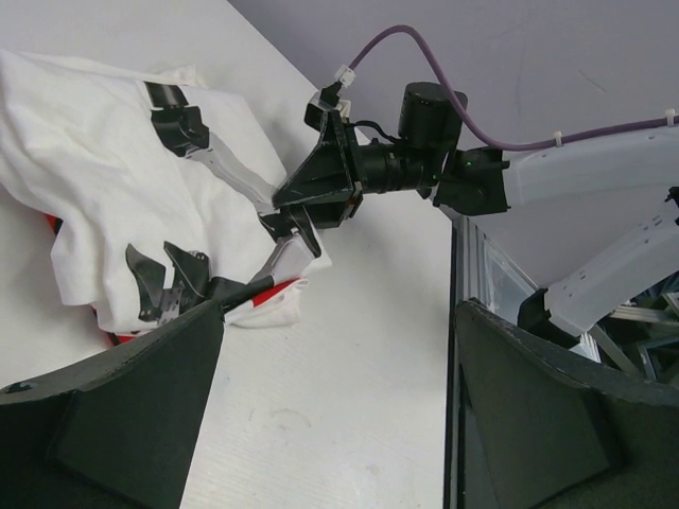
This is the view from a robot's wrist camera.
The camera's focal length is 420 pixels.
the white t-shirt at x=85, y=180 side-to-side offset from the fingertips ... Left: 17.9 cm
remaining stroke from the gripper tips to the white t-shirt at x=85, y=180 ... 14.5 cm
